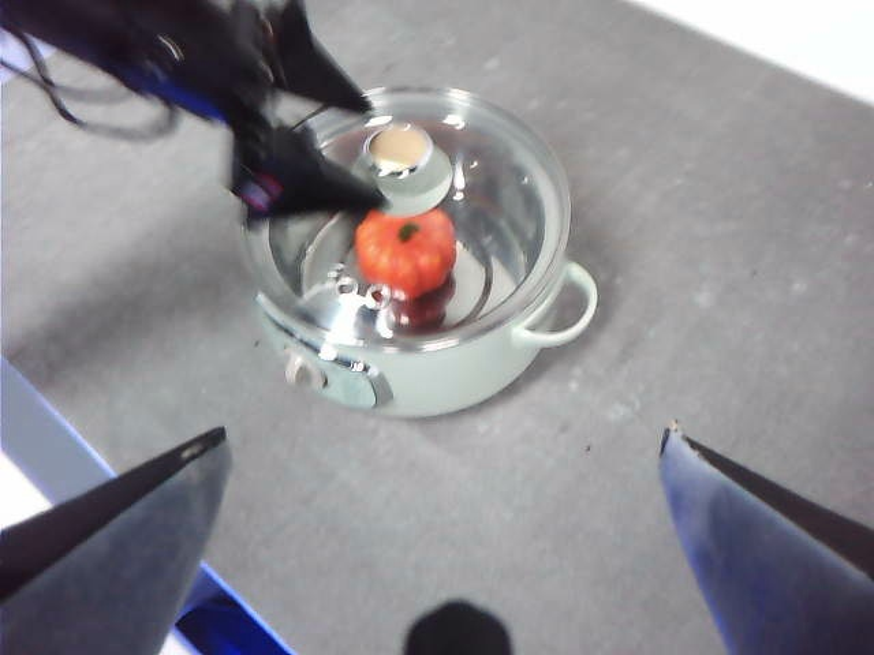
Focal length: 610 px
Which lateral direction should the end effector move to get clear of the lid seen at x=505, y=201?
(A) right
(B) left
(B)

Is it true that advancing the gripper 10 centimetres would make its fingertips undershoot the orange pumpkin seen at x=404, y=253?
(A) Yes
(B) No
(A)

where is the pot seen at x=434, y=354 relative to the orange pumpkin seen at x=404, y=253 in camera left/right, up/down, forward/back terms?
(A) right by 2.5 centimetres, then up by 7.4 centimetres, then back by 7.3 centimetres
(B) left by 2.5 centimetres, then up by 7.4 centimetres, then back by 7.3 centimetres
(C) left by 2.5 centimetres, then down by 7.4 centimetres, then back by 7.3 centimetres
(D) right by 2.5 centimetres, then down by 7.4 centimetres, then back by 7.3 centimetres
(D)

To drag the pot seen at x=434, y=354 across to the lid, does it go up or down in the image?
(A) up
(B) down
(A)

